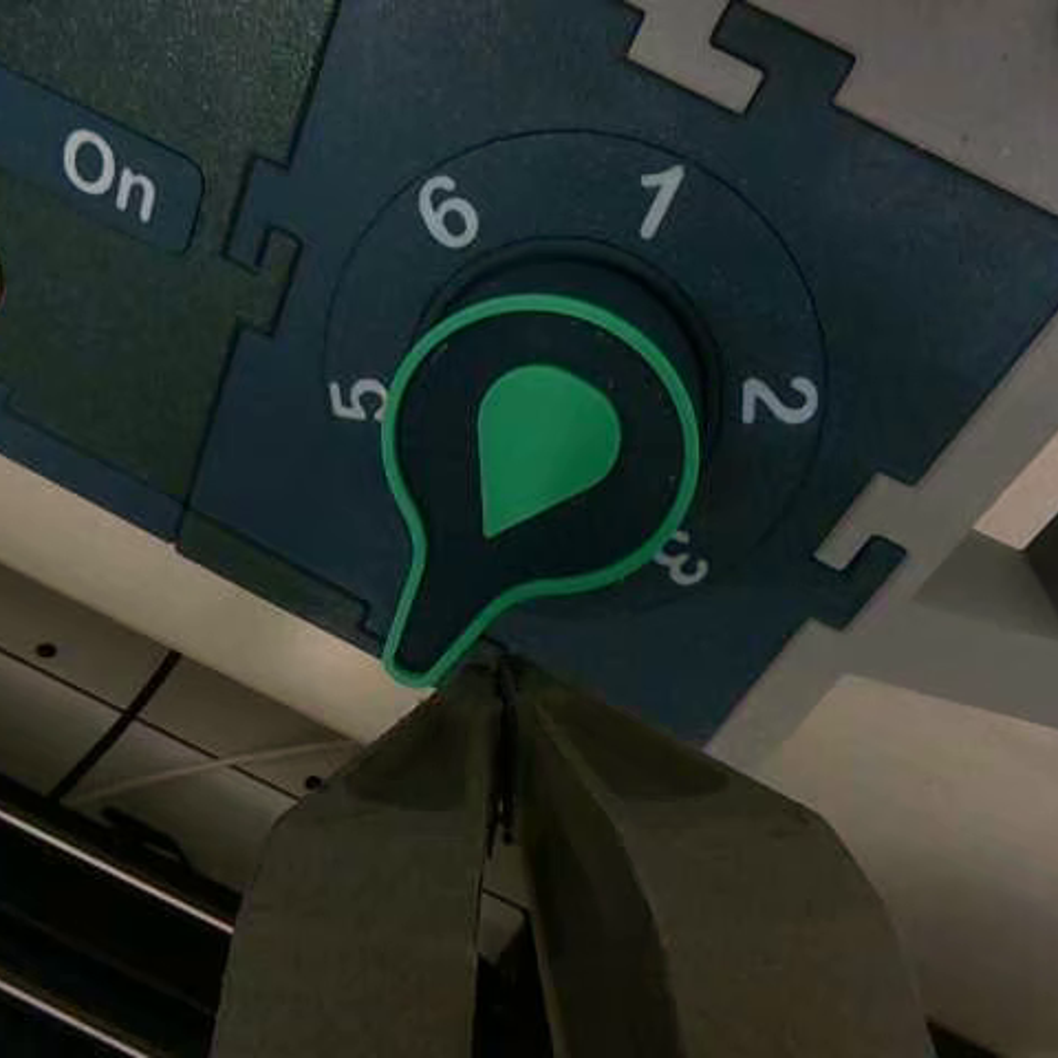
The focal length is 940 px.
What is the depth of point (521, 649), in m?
0.16
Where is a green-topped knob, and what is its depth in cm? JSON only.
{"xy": [541, 472], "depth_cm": 12.1}
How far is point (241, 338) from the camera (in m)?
0.15
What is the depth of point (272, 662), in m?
0.30
